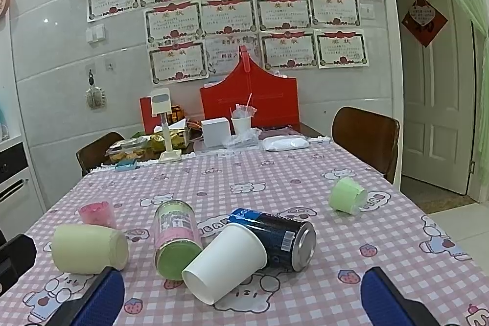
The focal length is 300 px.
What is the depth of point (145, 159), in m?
1.018
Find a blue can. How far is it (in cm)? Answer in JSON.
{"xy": [290, 241], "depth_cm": 35.8}
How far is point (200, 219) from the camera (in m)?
0.559
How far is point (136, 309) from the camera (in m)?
0.343
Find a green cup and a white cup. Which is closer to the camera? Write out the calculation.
Green cup: pixel (347, 197), depth ≈ 48.3 cm
White cup: pixel (236, 252), depth ≈ 35.0 cm
Comparison: 35.0 < 48.3
Closer: white cup
